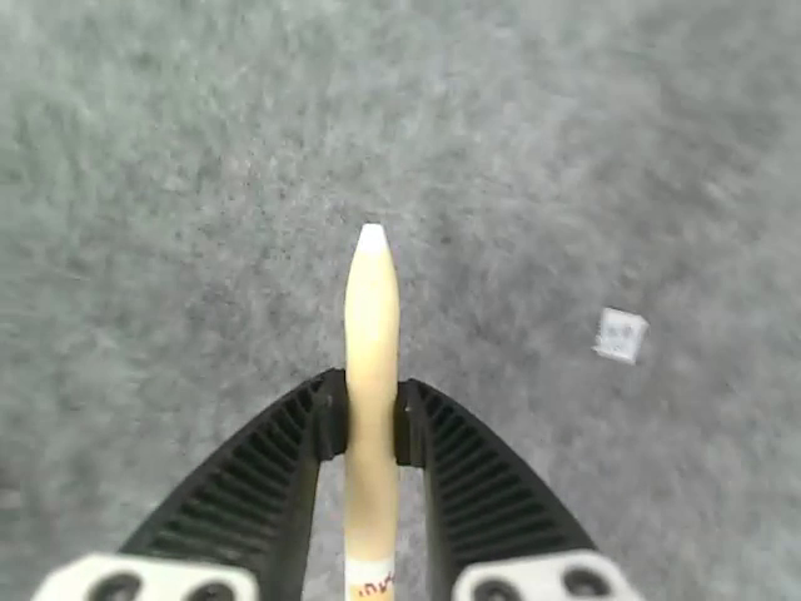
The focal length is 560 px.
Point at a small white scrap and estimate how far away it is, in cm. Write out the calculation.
Location: (622, 336)
Endpoints: (613, 359), (627, 312)
Apparent span = sqrt((627 - 613)^2 + (359 - 312)^2) = 49 px
Real span: about 1.4 cm
Distance = focal length * real span / apparent span = 560 * 1.4 / 49 = 16.0 cm
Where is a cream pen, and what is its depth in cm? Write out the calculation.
Location: (372, 326)
Endpoints: (347, 411), (394, 411)
Apparent span = 394 - 347 = 47 px
Real span: about 1.1 cm
Distance = focal length * real span / apparent span = 560 * 1.1 / 47 = 13.1 cm
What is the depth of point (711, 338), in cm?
17.1
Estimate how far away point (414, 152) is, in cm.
15.0
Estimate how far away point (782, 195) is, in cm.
16.6
